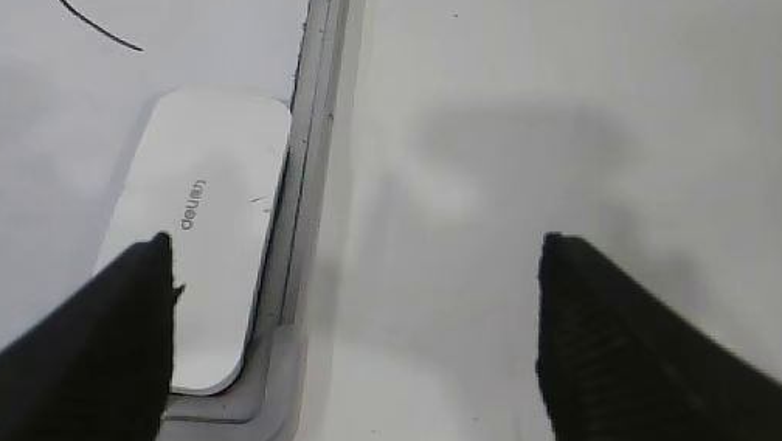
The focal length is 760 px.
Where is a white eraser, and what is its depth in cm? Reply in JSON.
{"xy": [205, 176], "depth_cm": 32.3}
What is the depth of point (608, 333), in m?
0.091
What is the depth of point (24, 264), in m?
0.331
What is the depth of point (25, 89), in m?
0.386
